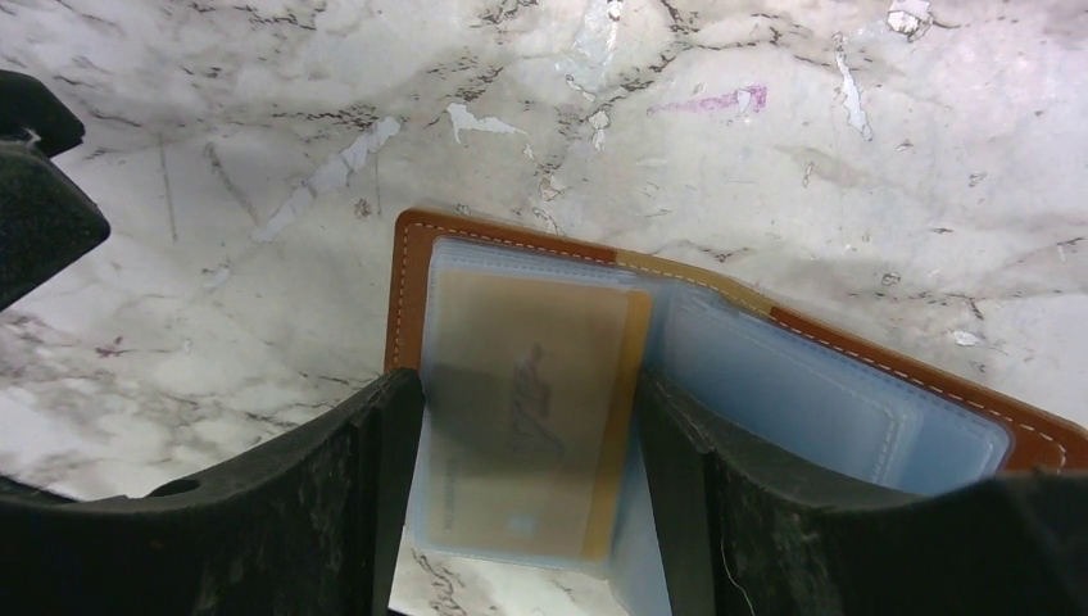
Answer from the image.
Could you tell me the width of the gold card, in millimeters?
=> 53 mm
